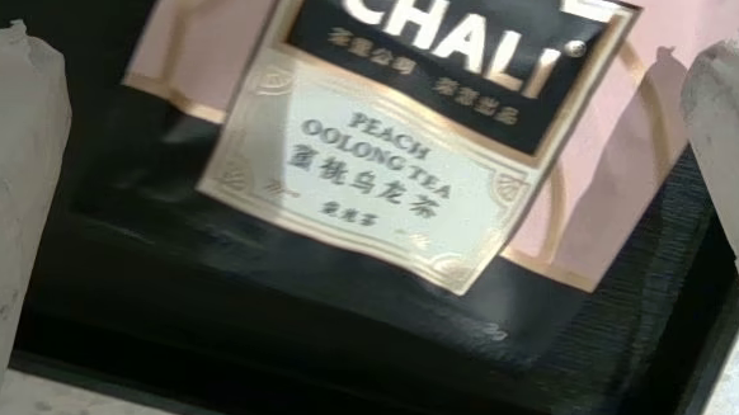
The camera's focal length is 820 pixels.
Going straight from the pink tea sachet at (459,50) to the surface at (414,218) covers 3.1 cm.
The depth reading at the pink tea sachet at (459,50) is 12.8 cm.
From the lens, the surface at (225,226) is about 14.3 cm away.
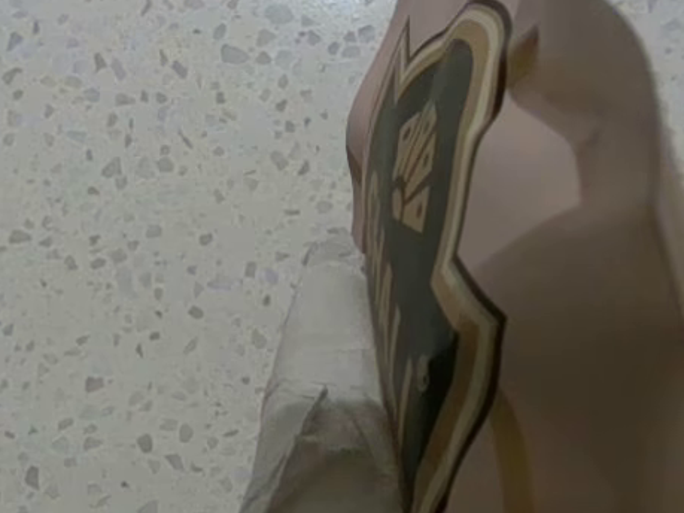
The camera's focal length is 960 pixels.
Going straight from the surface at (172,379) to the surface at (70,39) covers 7.2 cm.
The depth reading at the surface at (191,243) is 19.9 cm.
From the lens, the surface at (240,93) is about 19.9 cm away.
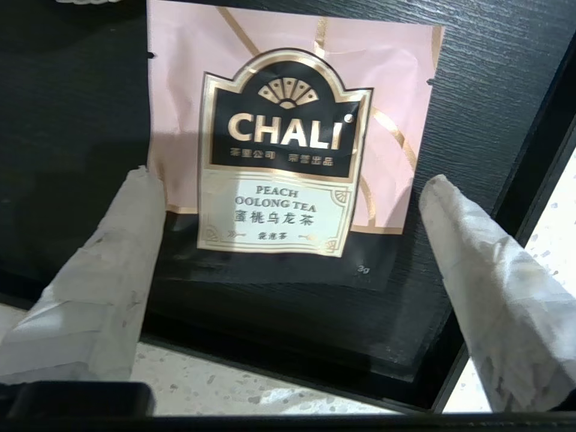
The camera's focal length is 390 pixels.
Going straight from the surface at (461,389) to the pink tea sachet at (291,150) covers 12.3 cm.
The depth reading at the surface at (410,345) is 15.2 cm.
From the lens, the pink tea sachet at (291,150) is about 12.4 cm away.
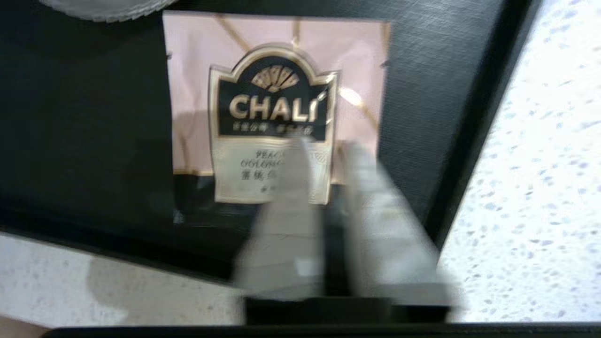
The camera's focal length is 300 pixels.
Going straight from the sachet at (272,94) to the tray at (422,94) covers 6.2 cm.
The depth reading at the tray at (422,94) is 12.5 cm.
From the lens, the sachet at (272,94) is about 11.5 cm away.
